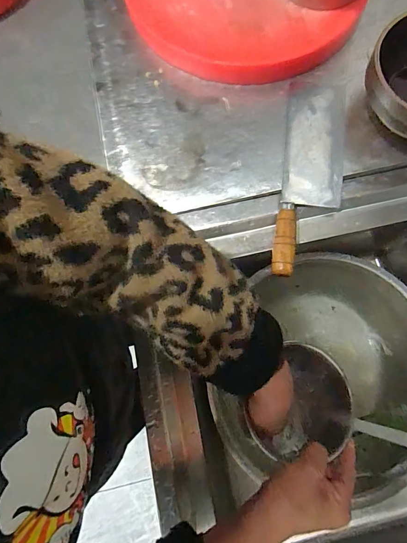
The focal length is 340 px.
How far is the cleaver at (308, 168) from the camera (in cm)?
49.6
